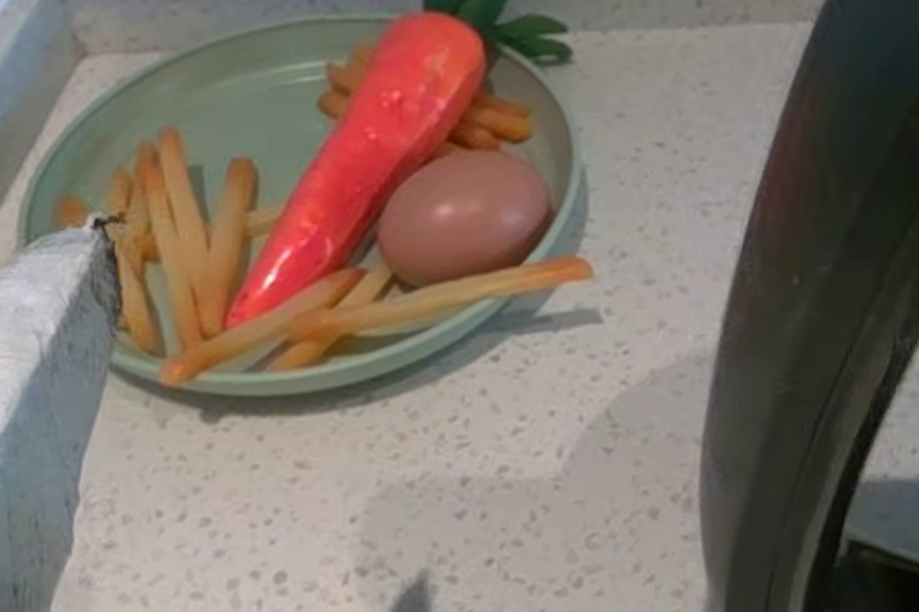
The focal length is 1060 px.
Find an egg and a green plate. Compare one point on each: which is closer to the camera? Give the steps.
Egg: at (468, 208), depth ≈ 33.6 cm
Green plate: at (229, 90), depth ≈ 44.1 cm
Comparison: 33.6 < 44.1
Closer: egg
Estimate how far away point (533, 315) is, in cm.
35.1
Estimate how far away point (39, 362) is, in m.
0.111
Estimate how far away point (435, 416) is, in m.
0.327
